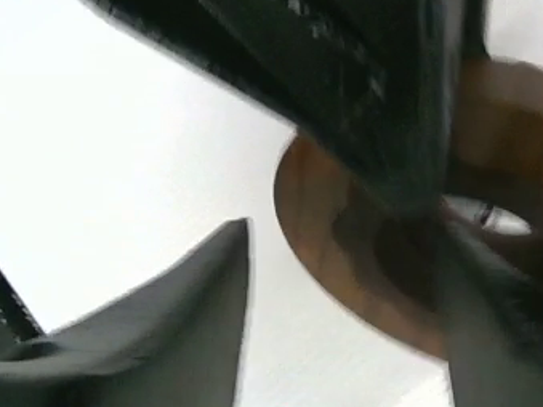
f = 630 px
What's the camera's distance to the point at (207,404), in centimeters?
10.4
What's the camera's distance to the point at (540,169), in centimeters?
11.5
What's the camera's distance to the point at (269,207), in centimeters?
36.2
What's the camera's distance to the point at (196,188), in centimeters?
36.9
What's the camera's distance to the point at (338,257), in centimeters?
16.5
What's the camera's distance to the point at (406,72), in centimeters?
10.2
